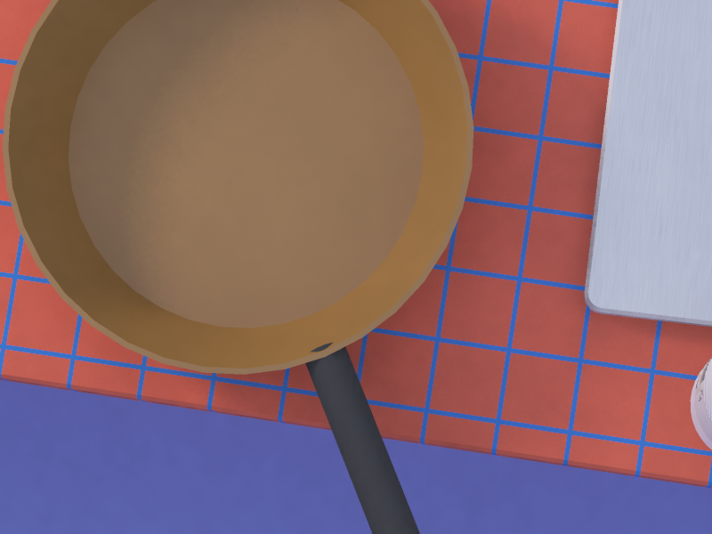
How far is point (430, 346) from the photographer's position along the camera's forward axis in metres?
1.45

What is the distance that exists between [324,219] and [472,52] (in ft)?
0.38

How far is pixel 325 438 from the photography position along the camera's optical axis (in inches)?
81.17

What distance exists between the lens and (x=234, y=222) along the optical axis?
145.8 centimetres

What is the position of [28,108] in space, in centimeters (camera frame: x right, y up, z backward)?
(-16.8, 8.2, -144.0)

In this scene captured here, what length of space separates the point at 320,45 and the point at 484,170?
0.353 ft

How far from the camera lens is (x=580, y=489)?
2.05 m

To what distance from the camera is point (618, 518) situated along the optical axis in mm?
2042

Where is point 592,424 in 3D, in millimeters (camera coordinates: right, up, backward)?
(121, -81, -1438)

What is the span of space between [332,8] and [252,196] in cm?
10.7

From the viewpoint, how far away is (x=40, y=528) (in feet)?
6.79

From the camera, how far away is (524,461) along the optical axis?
6.727 feet

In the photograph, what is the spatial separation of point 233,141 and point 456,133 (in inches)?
4.75

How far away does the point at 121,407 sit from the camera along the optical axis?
2074mm

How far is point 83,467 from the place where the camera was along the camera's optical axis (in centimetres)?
207.1

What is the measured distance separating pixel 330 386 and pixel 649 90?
0.741ft

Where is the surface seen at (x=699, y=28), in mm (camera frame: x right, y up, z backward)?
(177, 122, -1444)

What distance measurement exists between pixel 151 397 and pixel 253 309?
70mm
